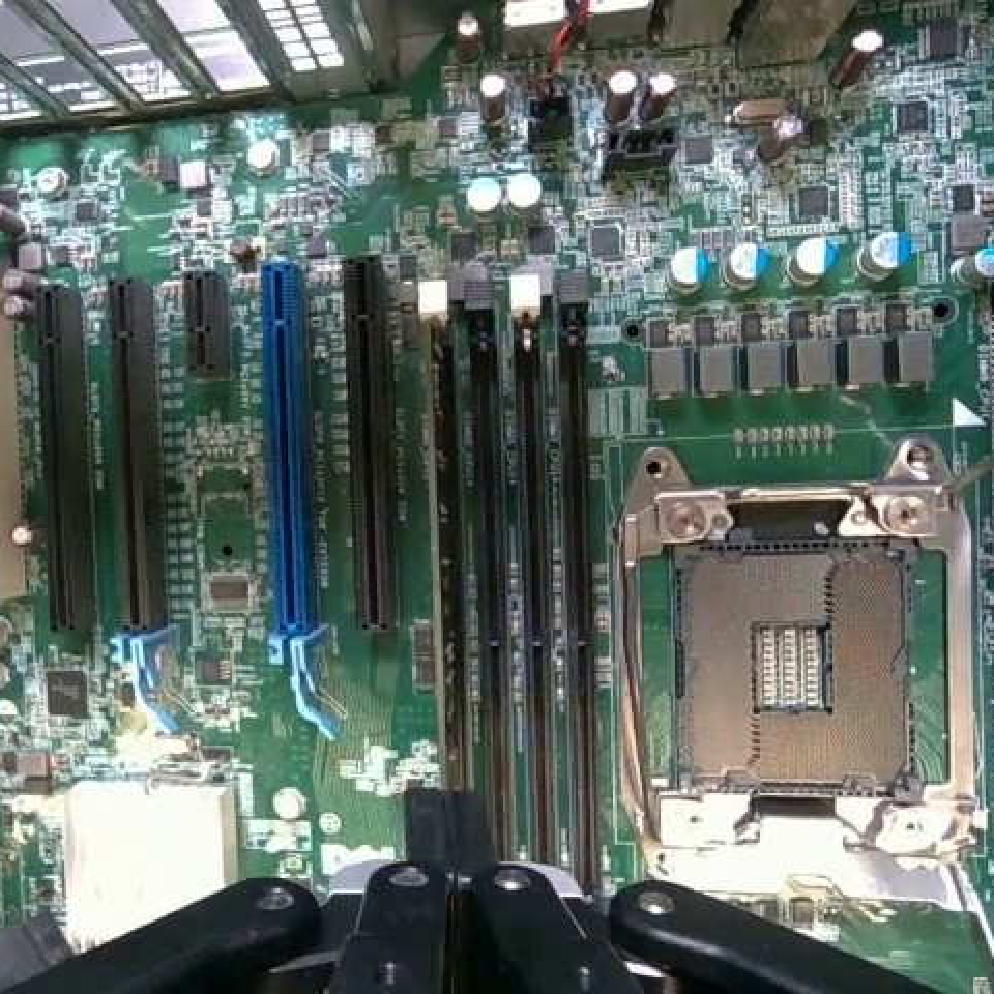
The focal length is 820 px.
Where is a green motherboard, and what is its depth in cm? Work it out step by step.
Pixel: (560, 440)
Endpoints: (25, 495), (992, 495)
Size in pixels = 992 - 25 = 967 px
Real size ≈ 23.5 cm
Distance = focal length * real size / size in pixels = 820 * 23.5 / 967 = 19.9 cm
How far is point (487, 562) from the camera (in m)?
0.197
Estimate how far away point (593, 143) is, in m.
0.193
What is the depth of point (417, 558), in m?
0.202
